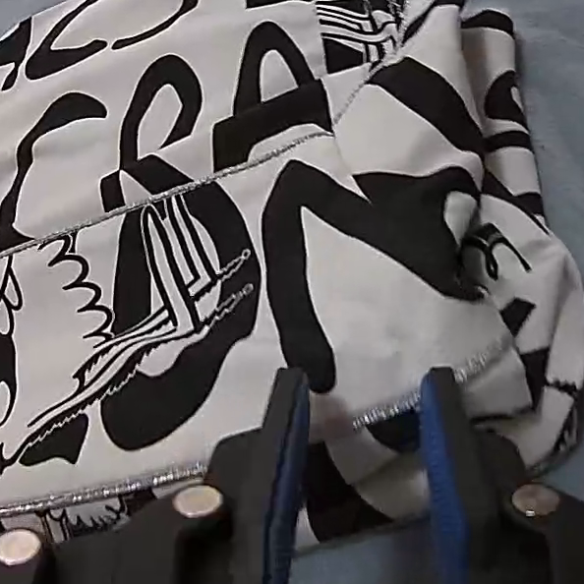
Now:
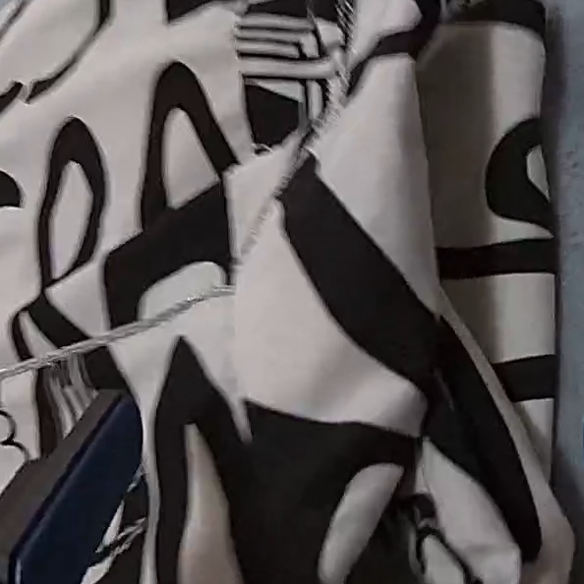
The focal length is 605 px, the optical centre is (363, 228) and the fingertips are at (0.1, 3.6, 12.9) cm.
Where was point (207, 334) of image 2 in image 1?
[316, 154]
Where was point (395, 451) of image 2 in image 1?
[471, 191]
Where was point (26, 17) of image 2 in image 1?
[105, 0]
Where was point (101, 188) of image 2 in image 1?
[196, 97]
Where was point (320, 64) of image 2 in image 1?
[375, 35]
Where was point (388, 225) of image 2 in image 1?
[456, 81]
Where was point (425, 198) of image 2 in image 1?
[469, 81]
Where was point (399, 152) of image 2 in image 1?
[457, 50]
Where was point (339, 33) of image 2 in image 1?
[391, 16]
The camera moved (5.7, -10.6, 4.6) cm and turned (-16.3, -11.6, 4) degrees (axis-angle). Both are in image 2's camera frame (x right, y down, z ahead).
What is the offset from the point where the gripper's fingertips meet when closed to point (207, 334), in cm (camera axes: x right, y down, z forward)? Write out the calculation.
In image 1: (316, 154)
Lens distortion: small
Without the rotation = (316, 154) rotated by (16.3, 11.6, -4) degrees = (429, -34)
Disparity in y = -34 - 334 = -368 px
Pixels from centre = -34 - 228 = -262 px
Depth = (focal length * move down - pixels from centre * move ahead) / disparity = (605 * (-10.6) - (-262) * 4.6) / (-368) = (-6413 - (-1205.2)) / (-368) = -5207.8 / (-368) = 14.2 cm
Right of the camera = (x - centre x) * depth / focal length = (207 - 363) * 14.2 / 605 = -3.7 cm
Down from the camera = (y - centre y) * depth / focal length = (334 - 228) * 14.2 / 605 = 2.5 cm
Offset = (right, down, depth) - fingertips = (-3.7, 2.5, 14.2) - (0.1, 3.6, 12.9) = (-3.8, -1.1, 1.3) cm
Would the fingertips close on that exact spot? maybe
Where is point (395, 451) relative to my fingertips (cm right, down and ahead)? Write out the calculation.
In image 1: (471, 191)
Lens distortion: small
Without the rotation = (471, 191) rotated by (16.3, 11.6, -4) degrees = (607, -12)
Disparity in y = -12 - 451 = -463 px
Pixels from centre = -12 - 228 = -240 px
Depth = (focal length * move down - pixels from centre * move ahead) / disparity = (605 * (-10.6) - (-240) * 4.6) / (-463) = (-6413 - (-1104)) / (-463) = -5309 / (-463) = 11.5 cm
Right of the camera ~ 0.6 cm
Down from the camera ~ 4.5 cm
Offset = (right, down, depth) - fingertips = (0.6, 4.5, 11.5) - (0.1, 3.6, 12.9) = (0.5, 0.9, -1.4) cm
Would the fingertips close on that exact spot? yes
